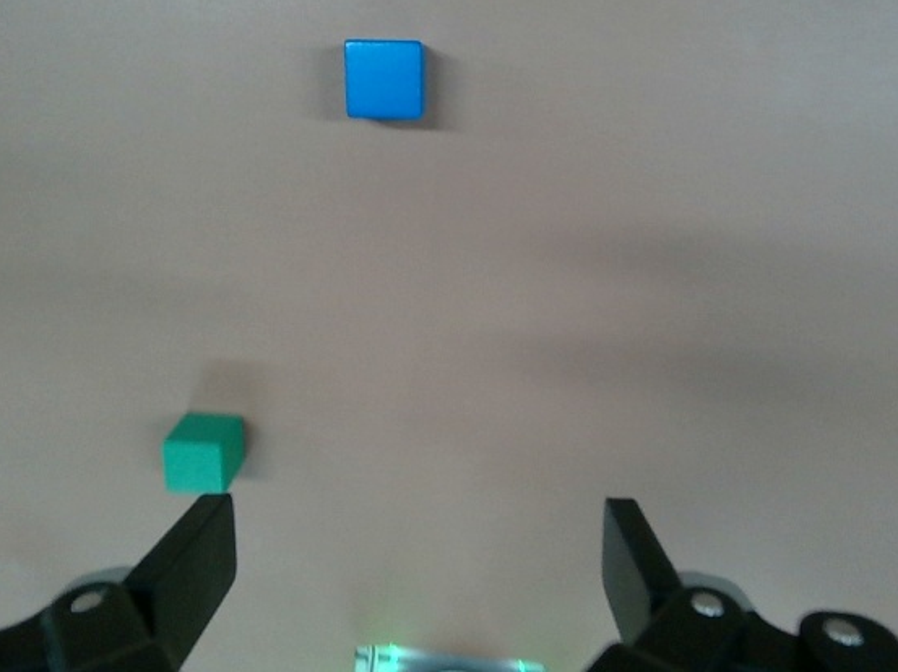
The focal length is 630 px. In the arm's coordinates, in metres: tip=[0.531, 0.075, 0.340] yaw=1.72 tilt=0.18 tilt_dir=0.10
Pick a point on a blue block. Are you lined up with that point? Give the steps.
Blue block: at (382, 67)
Going straight down, the gripper lands at: (451, 233)
Gap right in the picture ≈ -0.045 m
Gap up in the picture ≈ 0.123 m
Picture right, in the arm's axes = (cos(yaw), sin(yaw)) = (cos(1.72), sin(1.72)) = (-0.149, 0.989)
Picture up, in the arm's axes = (-sin(yaw), cos(yaw)) = (-0.989, -0.149)
Move = gap right × picture right + gap up × picture up = -0.045 × (-0.149, 0.989) + 0.123 × (-0.989, -0.149) = (-0.115, -0.063) m
Goal = tip + move = (0.531, 0.075) + (-0.115, -0.063) = (0.416, 0.012) m
Length of the move = √((-0.115)² + (-0.063)²) = 0.131 m
Lined up (within 0.02 m)? 0.131 ≥ 0.02, so no
